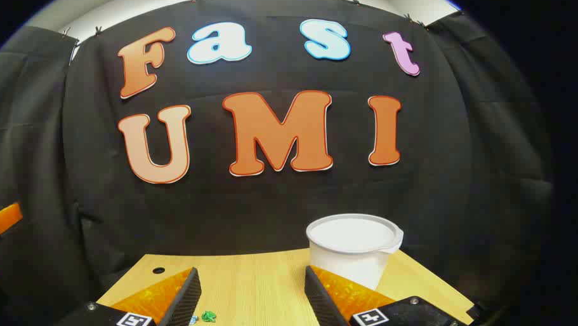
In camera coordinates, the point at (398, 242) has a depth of 33.8 cm.
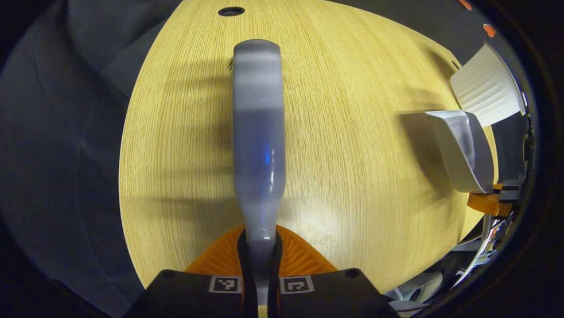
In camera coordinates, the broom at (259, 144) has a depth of 10.6 cm.
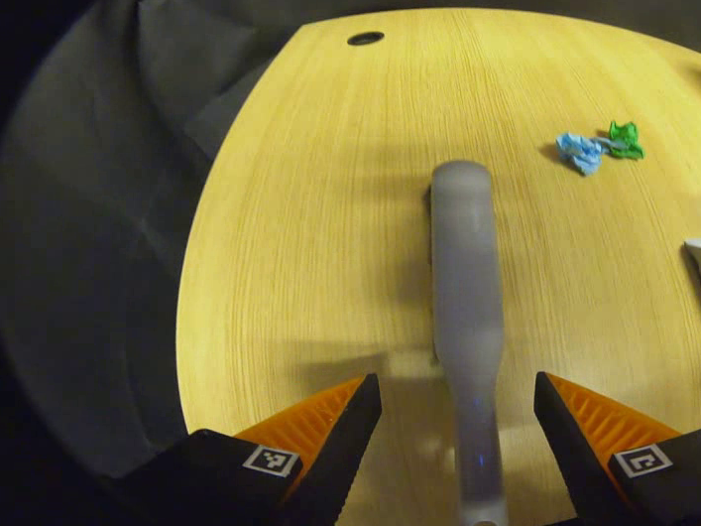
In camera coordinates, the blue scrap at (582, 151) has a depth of 20.5 cm.
